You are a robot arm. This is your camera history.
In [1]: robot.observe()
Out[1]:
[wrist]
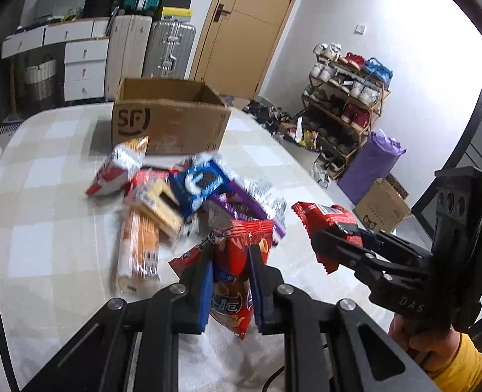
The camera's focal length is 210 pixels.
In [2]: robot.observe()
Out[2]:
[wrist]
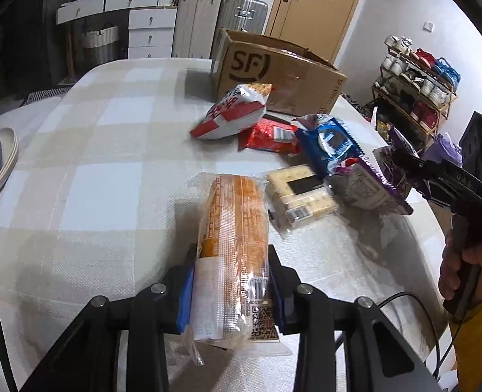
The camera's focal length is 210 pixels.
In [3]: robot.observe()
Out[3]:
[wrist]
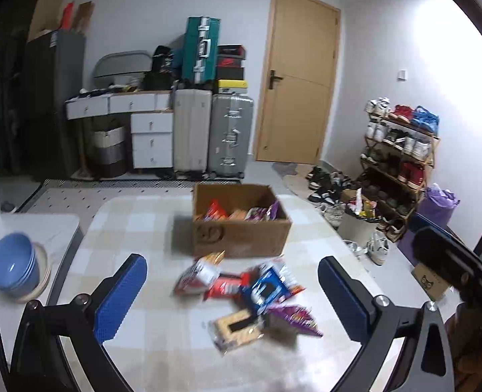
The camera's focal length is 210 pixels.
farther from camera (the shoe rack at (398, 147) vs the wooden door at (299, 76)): The wooden door.
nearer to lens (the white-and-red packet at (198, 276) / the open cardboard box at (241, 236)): The white-and-red packet.
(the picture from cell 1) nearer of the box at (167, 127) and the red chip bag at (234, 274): The red chip bag.
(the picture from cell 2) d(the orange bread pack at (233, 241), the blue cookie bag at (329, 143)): 0.191 metres.
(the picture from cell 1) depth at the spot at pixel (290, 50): 2.403 metres.
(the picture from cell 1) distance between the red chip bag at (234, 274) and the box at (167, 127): 0.375 metres.
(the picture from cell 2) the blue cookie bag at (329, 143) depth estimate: 0.229 metres.
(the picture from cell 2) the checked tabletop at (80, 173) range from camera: 0.166 metres.
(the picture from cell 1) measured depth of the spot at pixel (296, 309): 0.061 metres.
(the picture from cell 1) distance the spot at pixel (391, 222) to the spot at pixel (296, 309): 1.732 metres.
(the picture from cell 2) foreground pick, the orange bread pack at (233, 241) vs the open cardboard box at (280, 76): The orange bread pack.
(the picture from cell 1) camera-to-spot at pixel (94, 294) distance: 0.171 metres.
